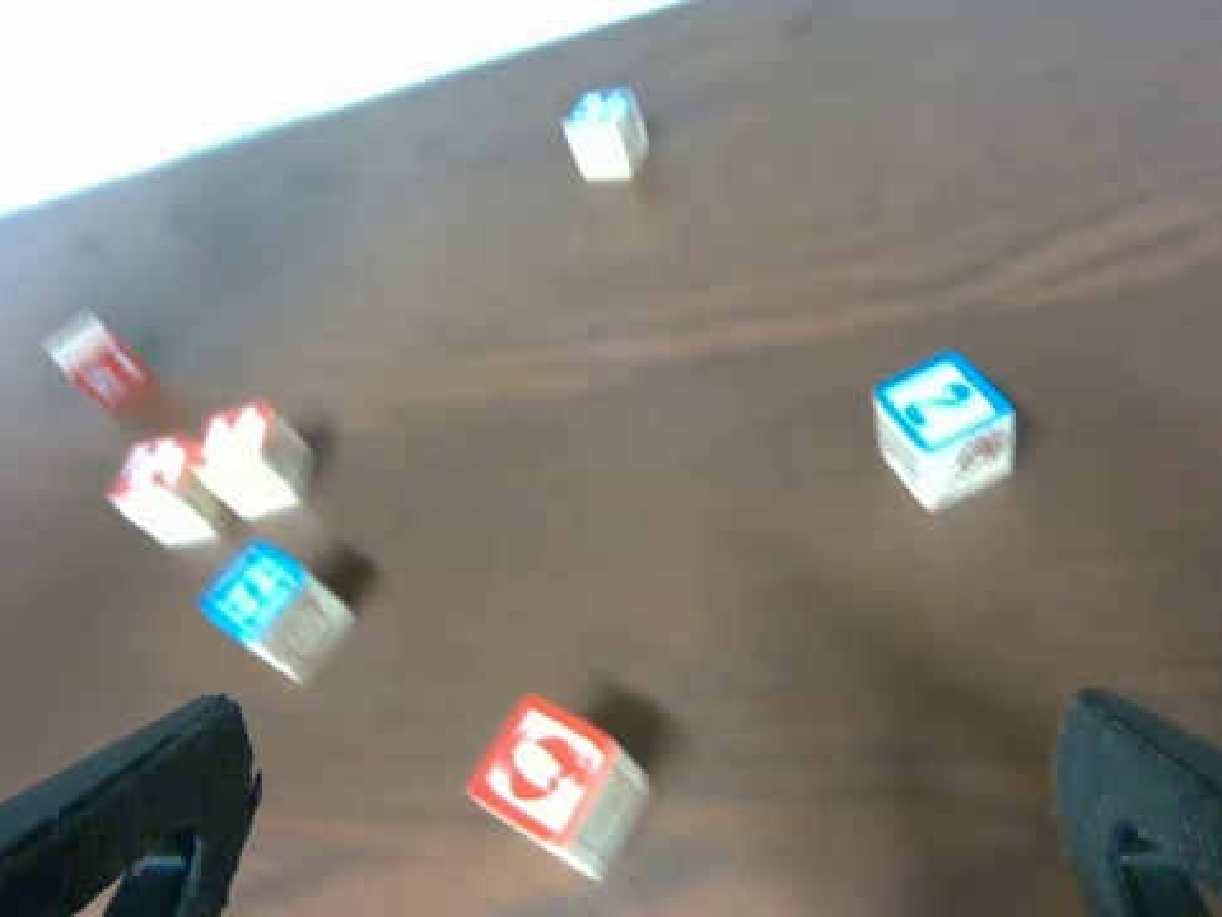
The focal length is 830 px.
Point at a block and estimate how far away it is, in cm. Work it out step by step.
Location: (945, 421)
Edge pixels: (915, 366), (976, 489)
Span in the image = sqrt((976 - 915)^2 + (489 - 366)^2) = 137 px
Actual span: about 4.2 cm
Distance from the camera = focal length * actual span / span in the image = 830 * 4.2 / 137 = 25.4 cm
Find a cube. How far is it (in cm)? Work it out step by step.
Location: (607, 136)
Edge pixels: (592, 93), (621, 180)
Span in the image = sqrt((621 - 592)^2 + (180 - 93)^2) = 92 px
Actual span: about 4.6 cm
Distance from the camera = focal length * actual span / span in the image = 830 * 4.6 / 92 = 41.5 cm
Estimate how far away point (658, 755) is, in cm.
23.5
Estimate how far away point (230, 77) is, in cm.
62.2
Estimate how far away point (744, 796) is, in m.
0.221
